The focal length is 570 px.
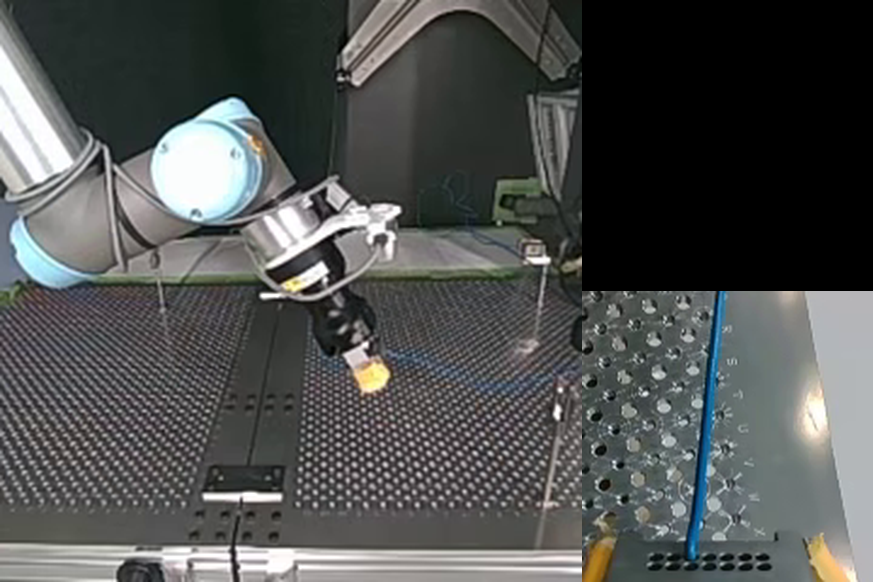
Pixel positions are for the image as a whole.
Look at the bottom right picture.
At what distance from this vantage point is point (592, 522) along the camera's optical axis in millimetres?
308

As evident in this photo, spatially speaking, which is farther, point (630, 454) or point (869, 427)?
point (869, 427)

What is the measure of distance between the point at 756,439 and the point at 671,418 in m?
0.050

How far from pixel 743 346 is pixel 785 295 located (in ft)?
0.132

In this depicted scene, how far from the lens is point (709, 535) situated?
31.4cm

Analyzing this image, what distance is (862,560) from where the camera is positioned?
1.066 ft

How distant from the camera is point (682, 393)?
32.8cm

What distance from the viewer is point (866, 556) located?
326 millimetres

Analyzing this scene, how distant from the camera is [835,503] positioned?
0.323 m

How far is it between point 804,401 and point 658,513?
0.106m

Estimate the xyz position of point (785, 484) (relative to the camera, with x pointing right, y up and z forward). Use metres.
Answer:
(0.033, -0.027, 0.323)

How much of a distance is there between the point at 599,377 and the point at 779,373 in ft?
0.340

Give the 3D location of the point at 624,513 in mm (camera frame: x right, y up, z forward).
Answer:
(-57, -42, 311)

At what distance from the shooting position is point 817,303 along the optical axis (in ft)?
1.160

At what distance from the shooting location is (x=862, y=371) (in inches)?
13.65
